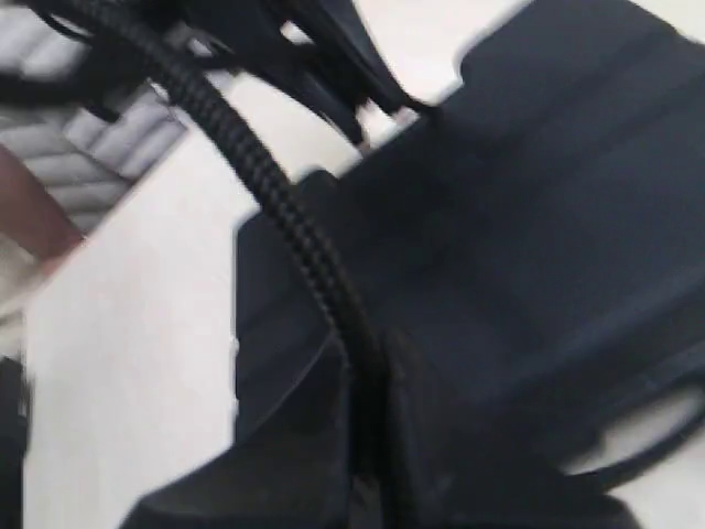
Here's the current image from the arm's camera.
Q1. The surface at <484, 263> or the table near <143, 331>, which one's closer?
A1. the surface at <484, 263>

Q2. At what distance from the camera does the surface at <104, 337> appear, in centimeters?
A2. 52.6cm

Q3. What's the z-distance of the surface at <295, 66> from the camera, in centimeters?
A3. 21.3cm

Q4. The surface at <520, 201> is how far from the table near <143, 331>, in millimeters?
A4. 376mm

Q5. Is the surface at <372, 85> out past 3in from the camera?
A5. yes

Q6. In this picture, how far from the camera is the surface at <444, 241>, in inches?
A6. 9.8in

